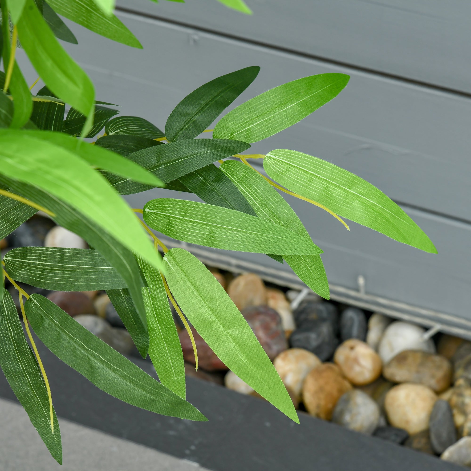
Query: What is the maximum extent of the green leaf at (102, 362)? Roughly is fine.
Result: 11 centimetres
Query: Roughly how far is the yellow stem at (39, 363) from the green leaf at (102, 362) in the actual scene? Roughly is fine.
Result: 3 centimetres
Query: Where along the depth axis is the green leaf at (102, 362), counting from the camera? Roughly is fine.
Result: 41 centimetres
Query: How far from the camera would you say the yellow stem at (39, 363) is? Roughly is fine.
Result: 41 centimetres
